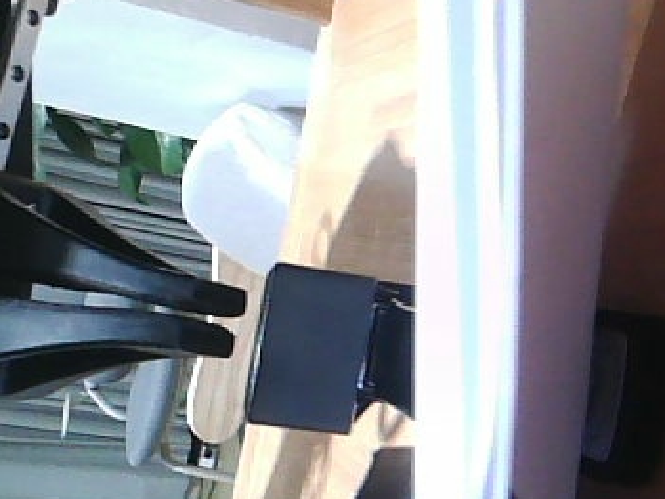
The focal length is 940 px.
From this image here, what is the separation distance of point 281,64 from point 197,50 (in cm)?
5.6

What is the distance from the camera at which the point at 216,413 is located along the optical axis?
3.336ft

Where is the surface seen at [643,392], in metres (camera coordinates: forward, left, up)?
(0.190, -0.064, -0.030)

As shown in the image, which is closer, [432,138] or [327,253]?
[432,138]

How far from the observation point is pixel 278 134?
721 millimetres

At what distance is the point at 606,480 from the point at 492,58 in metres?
0.14

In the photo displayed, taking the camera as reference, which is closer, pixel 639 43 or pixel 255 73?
pixel 639 43

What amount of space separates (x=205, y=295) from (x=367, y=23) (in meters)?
0.28

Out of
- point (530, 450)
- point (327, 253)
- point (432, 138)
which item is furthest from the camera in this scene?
point (327, 253)

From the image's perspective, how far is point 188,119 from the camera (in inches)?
34.41

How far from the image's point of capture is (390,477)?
0.11 m

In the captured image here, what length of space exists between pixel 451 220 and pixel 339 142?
375 mm

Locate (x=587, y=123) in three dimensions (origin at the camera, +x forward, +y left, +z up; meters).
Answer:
(0.167, -0.046, 0.023)

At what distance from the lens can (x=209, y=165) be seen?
2.646 feet

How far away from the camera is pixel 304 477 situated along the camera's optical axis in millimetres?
411

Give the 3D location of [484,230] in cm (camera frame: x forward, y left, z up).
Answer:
(8.0, -1.3, 0.2)

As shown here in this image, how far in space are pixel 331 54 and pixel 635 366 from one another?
332 mm

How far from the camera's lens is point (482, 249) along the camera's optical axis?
0.261ft

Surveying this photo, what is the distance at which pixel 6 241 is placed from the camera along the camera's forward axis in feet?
0.63

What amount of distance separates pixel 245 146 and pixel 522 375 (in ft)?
2.05

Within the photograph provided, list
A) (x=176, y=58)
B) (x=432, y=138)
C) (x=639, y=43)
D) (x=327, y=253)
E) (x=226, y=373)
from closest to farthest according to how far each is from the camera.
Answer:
(x=432, y=138), (x=639, y=43), (x=327, y=253), (x=176, y=58), (x=226, y=373)

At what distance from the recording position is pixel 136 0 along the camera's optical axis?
53.6cm

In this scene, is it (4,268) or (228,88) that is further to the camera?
(228,88)
